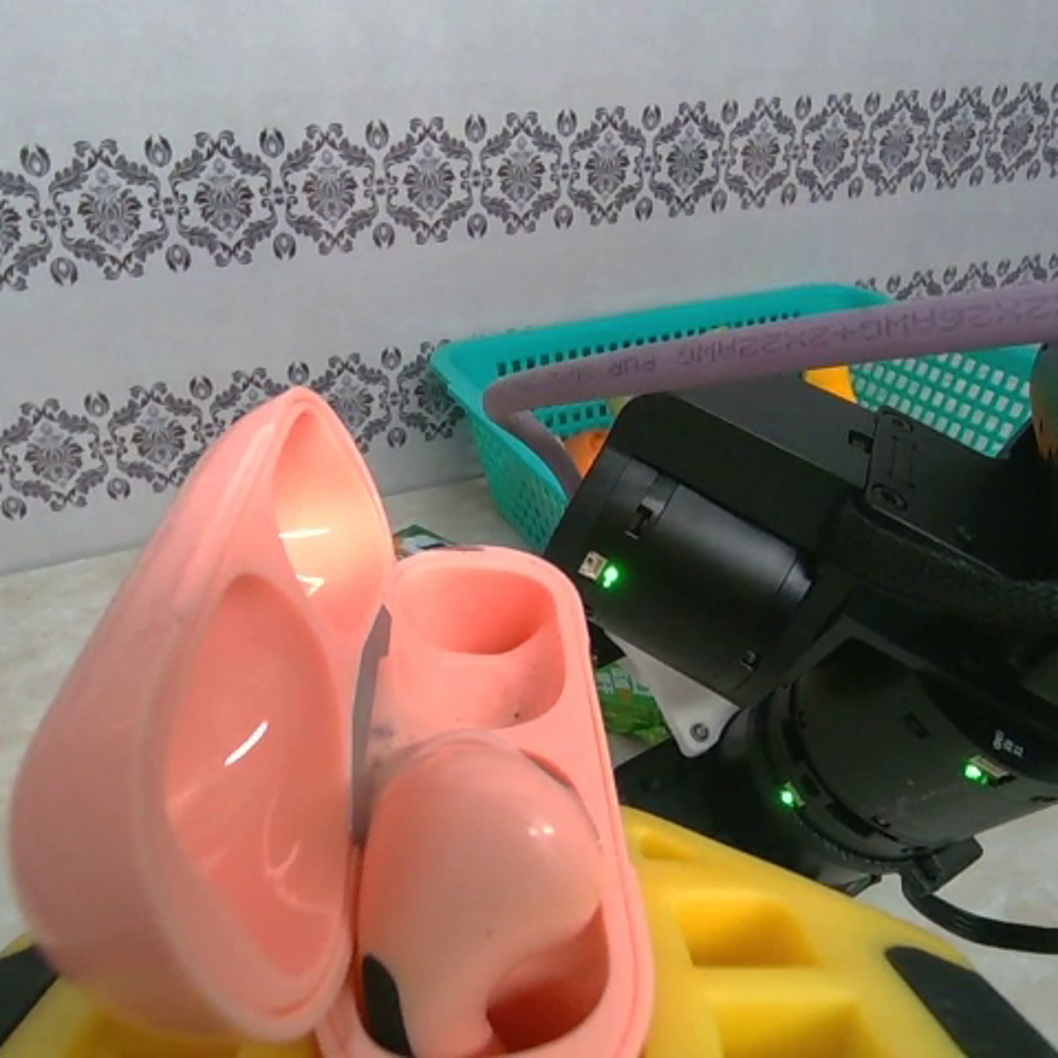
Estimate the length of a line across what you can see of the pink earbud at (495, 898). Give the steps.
True span ~ 1.6 cm
Edge pixels: (362, 887), (597, 907)
Apparent span = sqrt((597 - 362)**2 + (907 - 887)**2) = 236 px
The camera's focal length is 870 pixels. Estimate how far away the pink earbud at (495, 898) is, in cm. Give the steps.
Depth = focal length * true span / apparent span = 870 * 1.6 / 236 = 5.9 cm
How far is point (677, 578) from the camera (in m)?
0.187
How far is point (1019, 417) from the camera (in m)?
0.539
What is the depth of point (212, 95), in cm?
44.9
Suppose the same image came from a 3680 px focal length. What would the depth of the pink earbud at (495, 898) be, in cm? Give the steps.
Depth = focal length * true span / apparent span = 3680 * 1.6 / 236 = 24.9 cm
